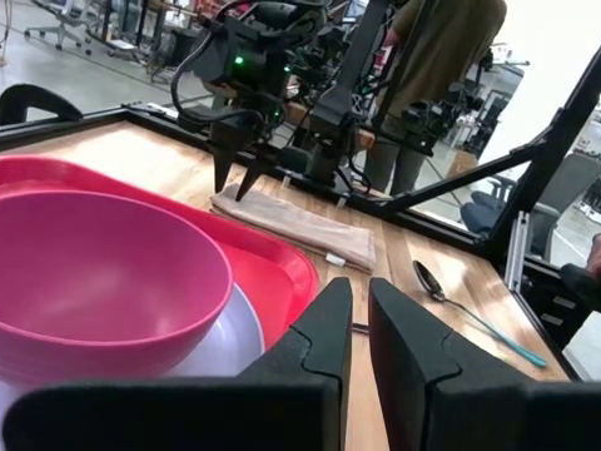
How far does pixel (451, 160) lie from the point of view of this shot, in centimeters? ~428.1 cm
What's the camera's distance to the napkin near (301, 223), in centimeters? ~59.2 cm
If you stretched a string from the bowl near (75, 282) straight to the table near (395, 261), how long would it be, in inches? ~17.6 in
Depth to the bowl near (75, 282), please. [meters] ~0.296 m
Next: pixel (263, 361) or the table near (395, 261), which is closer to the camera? pixel (263, 361)
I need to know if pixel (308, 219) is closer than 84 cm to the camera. yes
